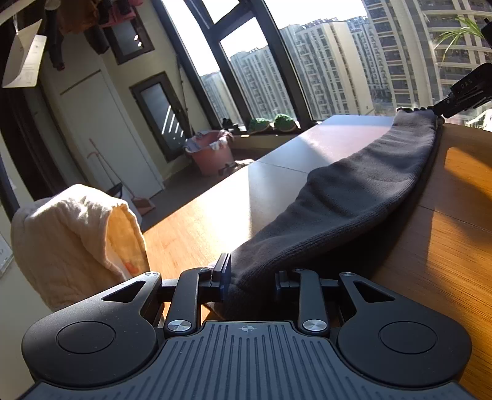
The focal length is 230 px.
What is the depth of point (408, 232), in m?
0.171
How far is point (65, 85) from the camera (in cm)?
154.6
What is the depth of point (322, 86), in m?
1.266
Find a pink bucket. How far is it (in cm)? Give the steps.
Position in the image: (211, 160)
Endpoints: (193, 159), (229, 147)
Apparent size = √((229 − 193)² + (159 − 147)²) = 38 px
Real size ≈ 36.2 cm
Distance from the camera = focal length × real size / apparent size = 230 × 36.2 / 38 = 219.1 cm
